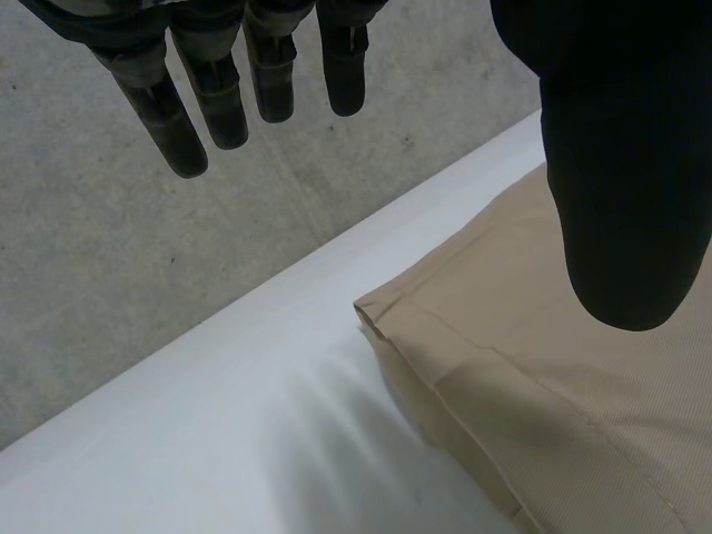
Say the depth of point <73, 286>.
a. 580 mm
b. 340 mm
Answer:
a
Tell me the distance from the viewpoint to point <207, 472>.
a. 280 mm
b. 609 mm
Answer:
a
Please report the distance between the lens and point <167, 293>.
a. 312 mm
b. 627 mm
Answer:
b
Give me the depth of point <336, 296>.
a. 469 mm
b. 266 mm
c. 825 mm
Answer:
a
What is the distance between the camera and point <289, 402>?
a. 162 mm
b. 314 mm
Answer:
b
depth from camera for point <265, 474>
a. 253 mm
b. 449 mm
c. 142 mm
Answer:
a
